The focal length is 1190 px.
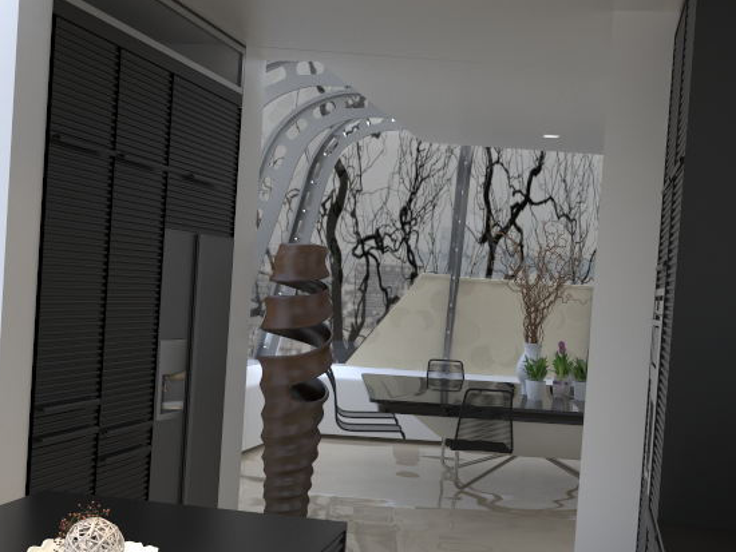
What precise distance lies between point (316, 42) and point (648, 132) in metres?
2.05

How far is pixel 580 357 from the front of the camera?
41.0ft

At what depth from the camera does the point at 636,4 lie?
5.29 m

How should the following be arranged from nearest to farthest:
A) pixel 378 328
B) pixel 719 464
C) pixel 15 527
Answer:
pixel 15 527
pixel 719 464
pixel 378 328

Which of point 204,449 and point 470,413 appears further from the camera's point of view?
point 470,413

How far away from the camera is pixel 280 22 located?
6.13 m

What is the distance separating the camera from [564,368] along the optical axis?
9929mm

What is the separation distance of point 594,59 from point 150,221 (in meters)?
2.61

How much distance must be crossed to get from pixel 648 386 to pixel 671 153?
3.48 feet

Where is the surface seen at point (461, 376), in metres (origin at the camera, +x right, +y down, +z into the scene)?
(0.96, 1.04, 12.25)

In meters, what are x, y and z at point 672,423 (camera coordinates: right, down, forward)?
(1.02, 0.49, 3.97)

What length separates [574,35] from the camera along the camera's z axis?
5985 mm

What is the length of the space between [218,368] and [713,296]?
133 inches

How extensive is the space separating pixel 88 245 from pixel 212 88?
1.61 metres

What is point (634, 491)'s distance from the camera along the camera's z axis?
536 cm

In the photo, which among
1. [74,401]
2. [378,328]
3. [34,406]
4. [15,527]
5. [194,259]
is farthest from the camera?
[378,328]

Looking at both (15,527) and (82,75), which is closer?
(15,527)

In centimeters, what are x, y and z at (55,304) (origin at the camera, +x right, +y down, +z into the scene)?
(-125, 11, 475)

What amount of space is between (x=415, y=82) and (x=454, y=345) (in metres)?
5.23

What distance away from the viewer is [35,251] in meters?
4.58

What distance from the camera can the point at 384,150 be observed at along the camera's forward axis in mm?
11856

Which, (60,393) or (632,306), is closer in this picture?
(60,393)

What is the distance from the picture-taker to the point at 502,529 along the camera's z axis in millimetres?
7938
